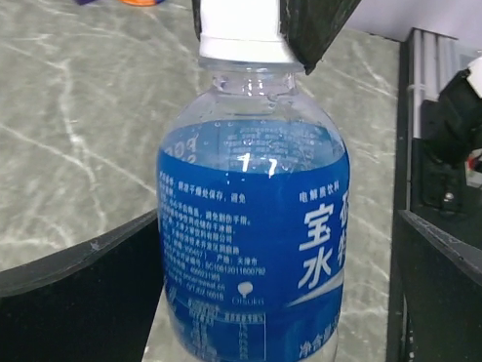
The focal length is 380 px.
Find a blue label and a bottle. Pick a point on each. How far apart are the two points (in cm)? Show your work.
Blue label: pixel (253, 239), depth: about 10.0 cm
Bottle: pixel (253, 166), depth: about 9.7 cm
Offset across the image: about 1.9 cm
Depth offset = 10.0 - 9.7 = 0.3 cm
Total distance = sqrt(offset across the image^2 + depth offset^2) = sqrt(1.9^2 + 0.3^2) = 1.9 cm
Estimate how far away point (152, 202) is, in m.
0.470
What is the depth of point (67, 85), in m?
0.538
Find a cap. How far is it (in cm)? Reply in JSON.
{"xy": [239, 9], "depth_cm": 9.6}
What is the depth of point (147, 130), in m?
0.523
